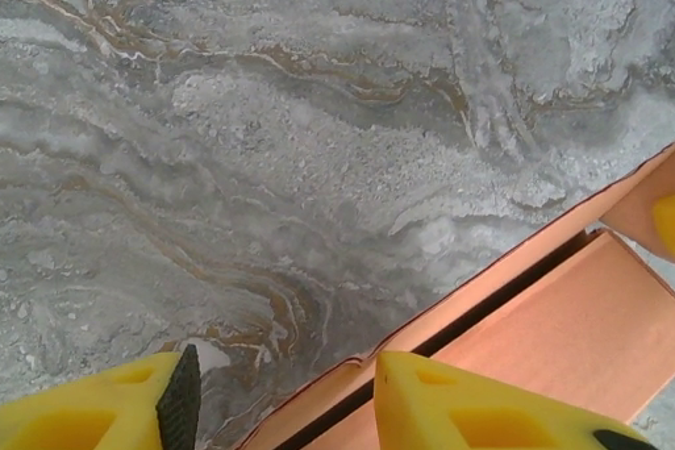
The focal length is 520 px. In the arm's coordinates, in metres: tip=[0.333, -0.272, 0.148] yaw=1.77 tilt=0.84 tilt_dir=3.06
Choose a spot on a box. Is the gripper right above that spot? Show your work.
Box: at (569, 319)
Going straight down, the gripper lands at: (189, 377)
Gap right in the image ≈ 0.091 m
Gap up in the image ≈ 0.015 m
Image right, in the arm's axes = (cos(yaw), sin(yaw)) = (cos(1.77), sin(1.77)) = (-0.198, 0.980)
Image up, in the arm's axes = (-sin(yaw), cos(yaw)) = (-0.980, -0.198)
Move = gap right · image right + gap up · image up = 0.091 · (-0.198, 0.980) + 0.015 · (-0.980, -0.198) = (-0.033, 0.086) m
Goal = tip + move = (0.333, -0.272) + (-0.033, 0.086) = (0.300, -0.186) m
Distance to move = √((-0.033)² + 0.086²) = 0.092 m
Lined up (within 0.02 m)? 0.092 ≥ 0.02, so no
